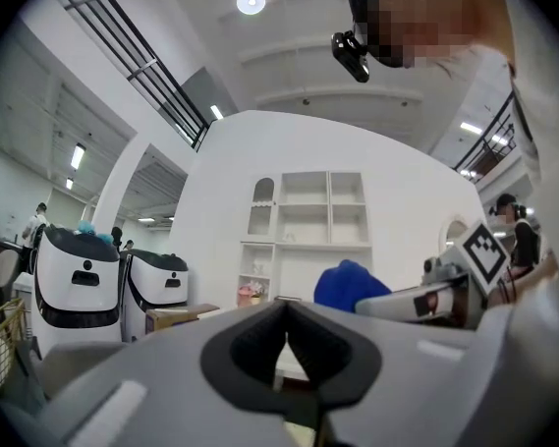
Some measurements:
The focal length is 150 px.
Pixel (294,137) lies at roughly 1.74 metres from the camera.
The z-distance from the camera to pixel (220,178) is 1.81 metres.
Pixel (188,177) and pixel (208,115) are 2.92 metres apart.
The depth of pixel (208,115) is 3.54 metres.
